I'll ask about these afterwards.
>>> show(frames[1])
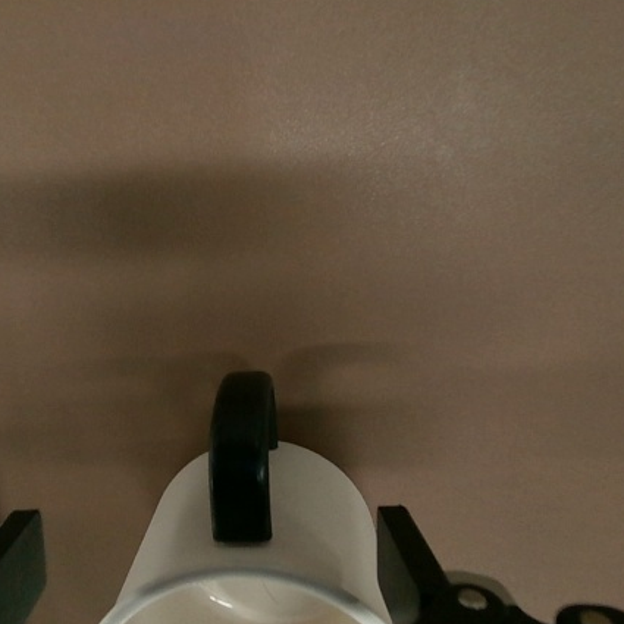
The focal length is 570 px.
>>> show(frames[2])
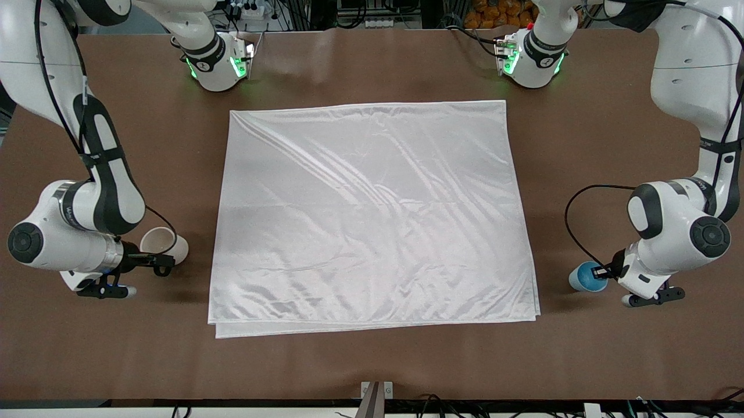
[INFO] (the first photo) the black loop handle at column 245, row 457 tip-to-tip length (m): 0.050
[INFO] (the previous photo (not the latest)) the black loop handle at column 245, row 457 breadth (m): 0.015
